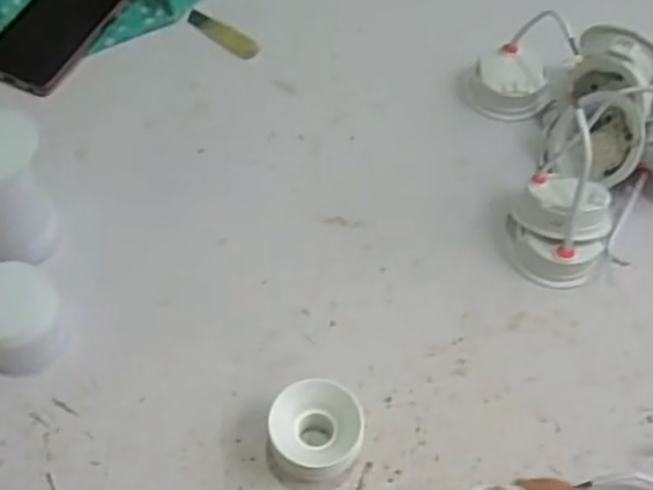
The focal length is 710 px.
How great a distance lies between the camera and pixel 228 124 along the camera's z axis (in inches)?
24.78

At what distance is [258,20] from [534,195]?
0.315 meters

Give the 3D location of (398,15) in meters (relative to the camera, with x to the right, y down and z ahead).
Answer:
(0.064, -0.201, 0.691)

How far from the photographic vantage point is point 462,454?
0.451 m

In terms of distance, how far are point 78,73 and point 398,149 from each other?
291 mm

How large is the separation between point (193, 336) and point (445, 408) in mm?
183

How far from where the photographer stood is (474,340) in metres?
0.501

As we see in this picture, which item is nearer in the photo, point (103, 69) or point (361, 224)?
point (361, 224)

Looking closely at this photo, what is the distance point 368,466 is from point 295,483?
4.8 cm

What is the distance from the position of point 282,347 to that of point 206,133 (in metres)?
0.218

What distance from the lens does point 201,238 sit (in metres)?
0.552

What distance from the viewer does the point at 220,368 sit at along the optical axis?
19.17 inches

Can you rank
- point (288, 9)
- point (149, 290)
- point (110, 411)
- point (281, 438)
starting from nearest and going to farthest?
point (281, 438) → point (110, 411) → point (149, 290) → point (288, 9)

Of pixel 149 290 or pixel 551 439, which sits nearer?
pixel 551 439

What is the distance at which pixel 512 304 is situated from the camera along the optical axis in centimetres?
51.8

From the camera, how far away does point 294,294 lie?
0.524 m

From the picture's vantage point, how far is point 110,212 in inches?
22.03

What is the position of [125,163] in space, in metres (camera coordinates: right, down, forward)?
(-0.164, -0.063, 0.596)

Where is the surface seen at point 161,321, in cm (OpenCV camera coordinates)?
(-11.8, 5.7, 50.5)

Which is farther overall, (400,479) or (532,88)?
(532,88)

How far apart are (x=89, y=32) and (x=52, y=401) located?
36.4 centimetres

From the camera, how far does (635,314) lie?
0.518m

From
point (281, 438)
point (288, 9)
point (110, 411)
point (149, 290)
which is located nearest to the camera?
point (281, 438)
